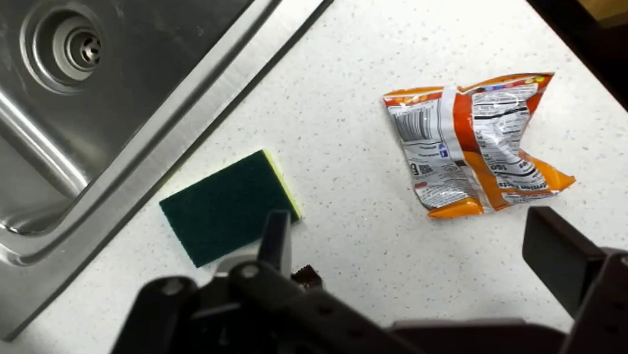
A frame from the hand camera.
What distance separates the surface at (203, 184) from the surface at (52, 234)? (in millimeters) It's about 170 mm.
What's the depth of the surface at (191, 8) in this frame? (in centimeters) The surface at (191, 8) sits about 40.4 cm away.
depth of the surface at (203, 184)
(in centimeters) That's 39.0 cm.
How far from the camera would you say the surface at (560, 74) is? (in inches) About 13.4 in from the camera.
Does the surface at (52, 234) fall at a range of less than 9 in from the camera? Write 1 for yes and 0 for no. 0
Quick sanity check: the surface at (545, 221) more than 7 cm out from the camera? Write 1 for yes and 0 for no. 1
